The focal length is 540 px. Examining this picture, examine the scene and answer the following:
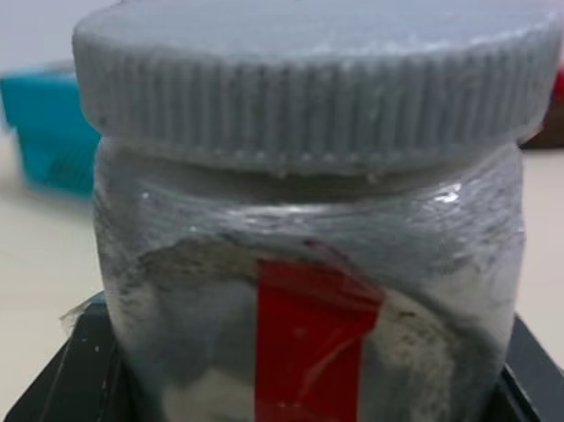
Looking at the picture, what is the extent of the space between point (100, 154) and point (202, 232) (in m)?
0.017

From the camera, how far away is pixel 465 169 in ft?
0.196

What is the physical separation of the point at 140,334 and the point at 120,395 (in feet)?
0.033

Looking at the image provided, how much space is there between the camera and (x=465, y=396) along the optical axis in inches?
2.50

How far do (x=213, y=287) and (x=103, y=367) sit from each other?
20 millimetres

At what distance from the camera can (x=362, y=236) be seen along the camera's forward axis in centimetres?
5.6

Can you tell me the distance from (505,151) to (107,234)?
45 mm

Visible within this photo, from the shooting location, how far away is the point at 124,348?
64mm

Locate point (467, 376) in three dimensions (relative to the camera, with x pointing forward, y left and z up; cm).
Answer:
(6.2, -2.1, -1.9)

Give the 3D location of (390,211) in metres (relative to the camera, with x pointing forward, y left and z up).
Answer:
(0.057, -0.011, 0.000)

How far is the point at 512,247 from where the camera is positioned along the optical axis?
0.063m

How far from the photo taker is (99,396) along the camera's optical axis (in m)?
0.060

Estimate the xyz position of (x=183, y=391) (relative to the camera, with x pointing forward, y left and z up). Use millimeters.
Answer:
(61, 11, -21)

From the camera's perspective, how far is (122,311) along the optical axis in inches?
2.40

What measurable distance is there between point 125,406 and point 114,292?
1.6 centimetres

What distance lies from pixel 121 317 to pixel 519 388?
0.047 metres

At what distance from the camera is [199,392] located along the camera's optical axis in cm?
6.0

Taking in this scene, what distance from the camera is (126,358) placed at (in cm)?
6.4
